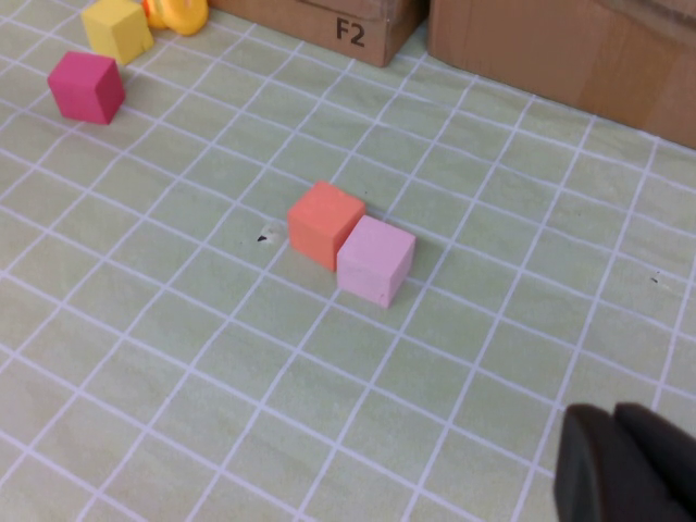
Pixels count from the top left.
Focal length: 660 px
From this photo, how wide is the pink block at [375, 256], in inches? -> 1.7in, roughly.
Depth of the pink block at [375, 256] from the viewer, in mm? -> Its depth is about 388mm.
